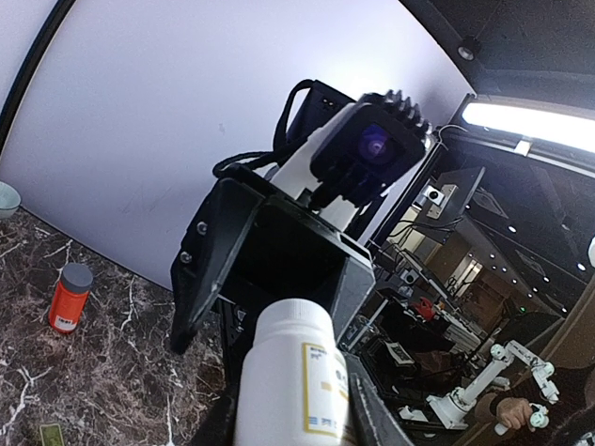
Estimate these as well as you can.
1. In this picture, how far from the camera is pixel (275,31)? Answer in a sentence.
The distance between the lens and pixel (275,31) is 64.1 centimeters.
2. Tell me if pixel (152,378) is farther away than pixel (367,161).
yes
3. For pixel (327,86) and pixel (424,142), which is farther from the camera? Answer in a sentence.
Comparing how far pixel (327,86) and pixel (424,142) are from the camera, the farther is pixel (327,86).
